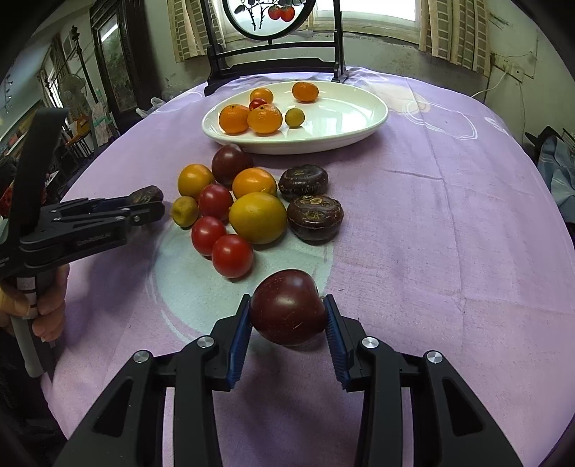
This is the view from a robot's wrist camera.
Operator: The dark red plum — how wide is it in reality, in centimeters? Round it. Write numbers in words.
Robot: three centimetres
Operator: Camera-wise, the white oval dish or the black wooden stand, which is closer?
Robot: the white oval dish
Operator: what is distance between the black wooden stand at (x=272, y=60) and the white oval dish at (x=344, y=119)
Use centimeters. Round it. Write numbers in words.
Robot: thirty-five centimetres
